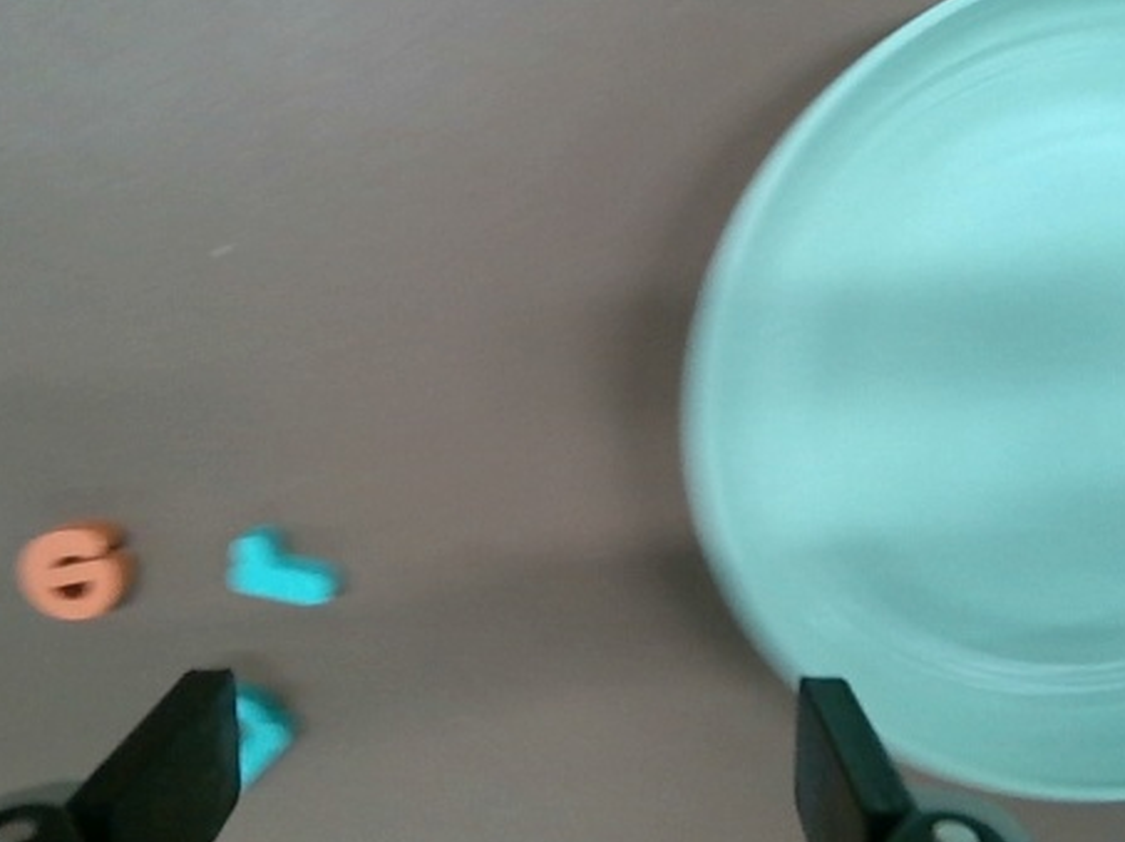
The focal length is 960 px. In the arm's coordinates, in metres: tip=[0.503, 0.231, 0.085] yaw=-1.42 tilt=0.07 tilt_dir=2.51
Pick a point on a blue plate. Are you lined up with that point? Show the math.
Blue plate: pixel (1034, 388)
Spot straight below the gripper: (563, 520)
Error right in the image ≈ 0.117 m
Error up in the image ≈ 0.036 m
Image right, in the arm's axes = (cos(yaw), sin(yaw)) = (cos(-1.42), sin(-1.42)) = (0.150, -0.989)
Image up, in the arm's axes = (-sin(yaw), cos(yaw)) = (0.989, 0.150)
Move = error right × image right + error up × image up = 0.117 × (0.150, -0.989) + 0.036 × (0.989, 0.150) = (0.053, -0.110) m
Goal = tip + move = (0.503, 0.231) + (0.053, -0.110) = (0.556, 0.121) m
Distance to move = √(0.053² + (-0.110)²) = 0.122 m
Lined up (within 0.02 m)? 0.122 ≥ 0.02, so no
